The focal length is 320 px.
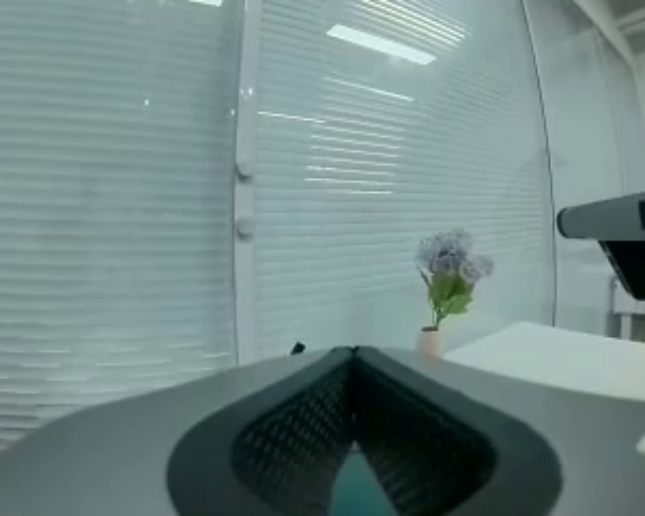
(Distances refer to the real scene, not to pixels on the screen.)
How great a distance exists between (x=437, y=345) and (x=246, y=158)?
1.549 feet

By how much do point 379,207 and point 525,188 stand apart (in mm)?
616

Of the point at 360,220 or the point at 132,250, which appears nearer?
the point at 132,250

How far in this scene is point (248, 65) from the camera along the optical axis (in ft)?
1.688

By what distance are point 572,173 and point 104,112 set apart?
1.571 meters

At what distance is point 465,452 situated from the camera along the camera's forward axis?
0.070 meters

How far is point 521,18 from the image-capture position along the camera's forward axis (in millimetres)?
942

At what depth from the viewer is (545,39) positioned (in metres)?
1.036

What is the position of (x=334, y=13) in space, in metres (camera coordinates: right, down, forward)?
(0.017, -0.538, 0.589)

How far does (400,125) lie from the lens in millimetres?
688

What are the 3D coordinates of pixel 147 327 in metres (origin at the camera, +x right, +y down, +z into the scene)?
(-0.275, 0.117, 0.494)

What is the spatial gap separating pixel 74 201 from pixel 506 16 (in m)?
1.434

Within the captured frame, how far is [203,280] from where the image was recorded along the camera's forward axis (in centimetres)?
52.9

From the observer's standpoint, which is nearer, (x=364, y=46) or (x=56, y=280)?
(x=56, y=280)

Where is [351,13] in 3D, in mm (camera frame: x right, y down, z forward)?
(58, -557, 607)

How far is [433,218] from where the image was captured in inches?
29.45

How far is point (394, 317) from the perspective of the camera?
71.4cm

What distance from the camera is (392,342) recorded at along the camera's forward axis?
0.717 metres

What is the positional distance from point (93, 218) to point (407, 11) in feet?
2.810

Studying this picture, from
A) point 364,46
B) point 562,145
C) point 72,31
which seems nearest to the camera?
point 72,31

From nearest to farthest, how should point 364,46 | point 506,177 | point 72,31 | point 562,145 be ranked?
point 72,31, point 364,46, point 506,177, point 562,145

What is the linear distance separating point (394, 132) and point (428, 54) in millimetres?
280
